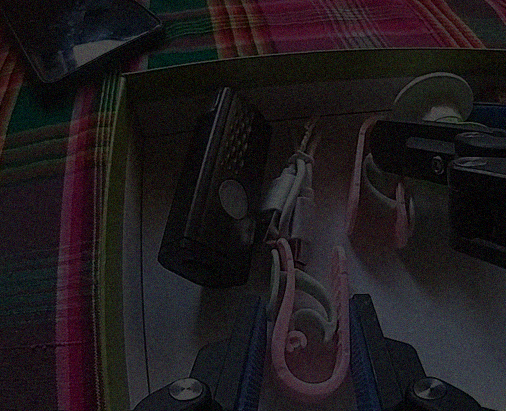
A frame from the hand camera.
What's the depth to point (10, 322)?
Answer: Around 13.4cm
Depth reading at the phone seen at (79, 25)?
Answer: Around 21.7cm
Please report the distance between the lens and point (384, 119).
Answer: Around 13.5cm
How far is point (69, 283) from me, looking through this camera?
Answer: Around 14.2cm
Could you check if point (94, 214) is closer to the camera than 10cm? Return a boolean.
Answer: False
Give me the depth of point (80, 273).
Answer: Around 14.4cm
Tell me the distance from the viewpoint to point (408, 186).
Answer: Around 13.9cm
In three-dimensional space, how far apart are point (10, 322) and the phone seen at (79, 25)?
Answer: Around 16.8cm
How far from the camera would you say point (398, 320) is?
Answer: Around 12.9cm
